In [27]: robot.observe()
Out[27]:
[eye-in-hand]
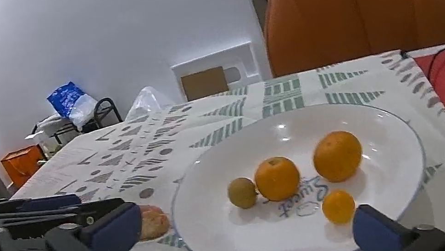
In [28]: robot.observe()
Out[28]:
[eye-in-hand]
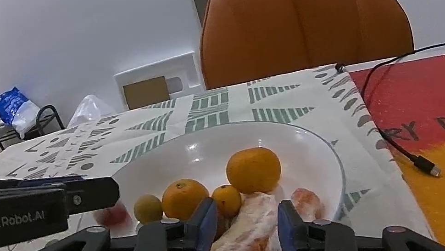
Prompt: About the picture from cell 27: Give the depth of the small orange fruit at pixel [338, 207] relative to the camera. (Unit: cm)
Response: 23.7 centimeters

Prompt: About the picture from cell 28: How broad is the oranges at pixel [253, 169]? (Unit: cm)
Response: 4.4 centimeters

